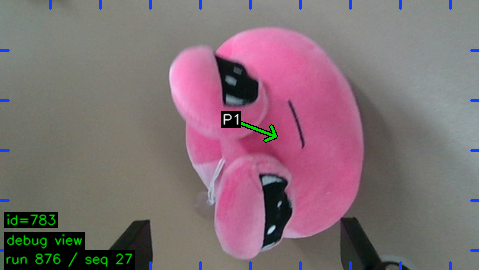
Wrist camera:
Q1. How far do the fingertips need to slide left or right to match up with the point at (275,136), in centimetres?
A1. right 1.6cm

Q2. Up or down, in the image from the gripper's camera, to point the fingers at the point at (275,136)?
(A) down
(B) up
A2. B

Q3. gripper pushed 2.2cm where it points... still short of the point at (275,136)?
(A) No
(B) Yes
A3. B

